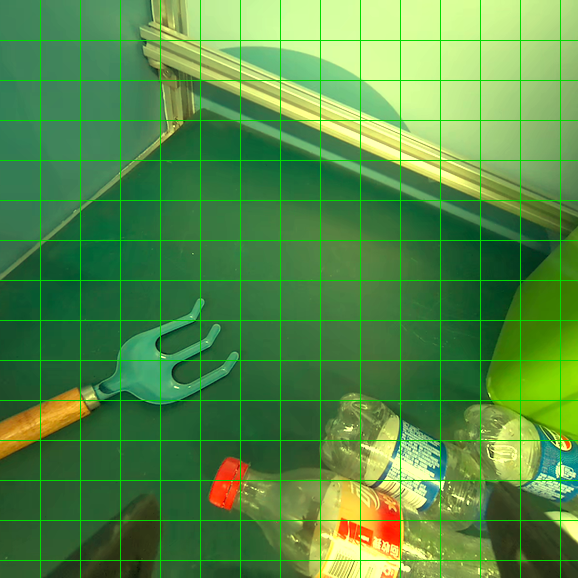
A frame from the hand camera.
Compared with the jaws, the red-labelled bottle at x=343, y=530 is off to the right.
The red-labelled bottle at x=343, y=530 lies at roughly 200 millimeters from the camera.
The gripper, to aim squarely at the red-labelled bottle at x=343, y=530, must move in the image down.
